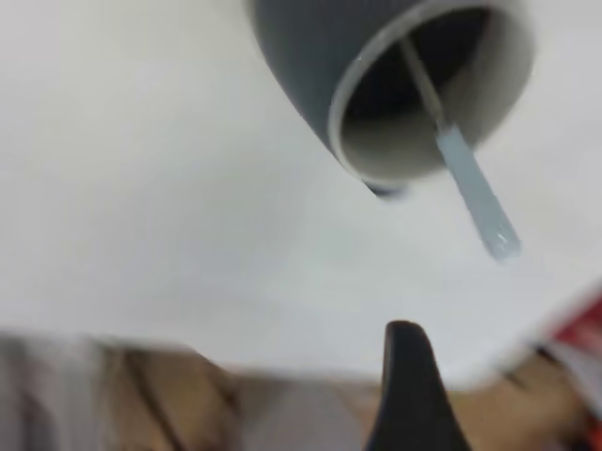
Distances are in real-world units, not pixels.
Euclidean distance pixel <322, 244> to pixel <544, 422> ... 491.1 cm
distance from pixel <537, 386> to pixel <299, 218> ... 392.6 cm
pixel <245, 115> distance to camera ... 30.4 cm
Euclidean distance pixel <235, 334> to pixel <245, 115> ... 22.3 cm
